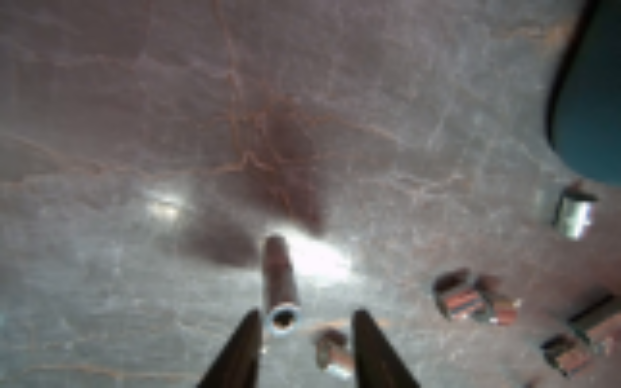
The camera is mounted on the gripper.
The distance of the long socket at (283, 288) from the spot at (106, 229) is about eight centimetres.
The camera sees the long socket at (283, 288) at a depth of ten centimetres.
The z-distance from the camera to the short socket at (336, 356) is thirteen centimetres.
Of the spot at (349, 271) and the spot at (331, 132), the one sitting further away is the spot at (349, 271).
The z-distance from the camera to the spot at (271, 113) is nine centimetres.
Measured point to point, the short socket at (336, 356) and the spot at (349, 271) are five centimetres apart.
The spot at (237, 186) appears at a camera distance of ten centimetres.
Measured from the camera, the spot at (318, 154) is ten centimetres away.
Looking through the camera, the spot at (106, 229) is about nine centimetres away.
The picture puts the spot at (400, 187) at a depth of twelve centimetres.
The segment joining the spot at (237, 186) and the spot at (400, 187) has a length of eight centimetres.
